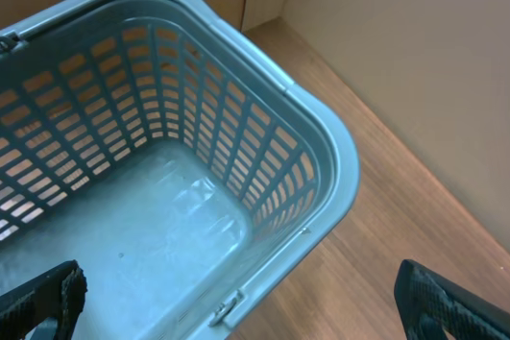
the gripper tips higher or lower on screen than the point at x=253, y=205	lower
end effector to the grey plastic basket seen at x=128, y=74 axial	30.9 centimeters
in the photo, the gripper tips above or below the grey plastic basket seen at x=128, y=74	below
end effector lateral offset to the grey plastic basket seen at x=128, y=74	left by 13.4 centimeters
